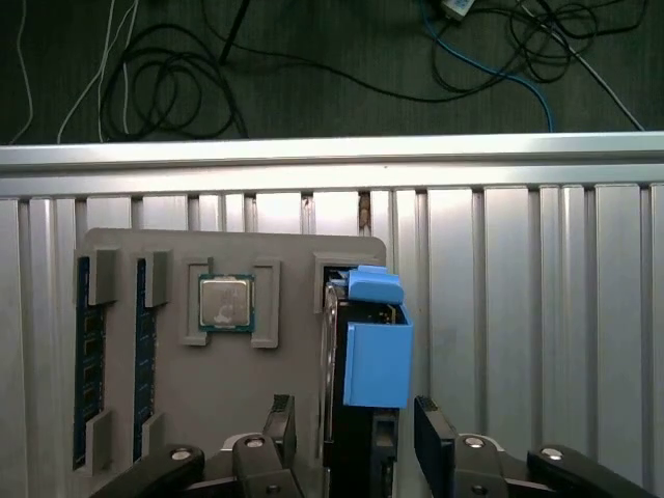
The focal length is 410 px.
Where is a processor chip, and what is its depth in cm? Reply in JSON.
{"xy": [226, 303], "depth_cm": 26.8}
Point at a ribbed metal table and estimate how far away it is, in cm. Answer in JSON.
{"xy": [540, 312], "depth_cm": 29.0}
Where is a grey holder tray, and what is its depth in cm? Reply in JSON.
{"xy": [233, 389], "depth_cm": 28.0}
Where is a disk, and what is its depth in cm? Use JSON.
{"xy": [358, 358], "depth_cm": 12.6}
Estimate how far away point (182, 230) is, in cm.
28.3
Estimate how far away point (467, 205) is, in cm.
28.8
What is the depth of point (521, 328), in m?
0.290
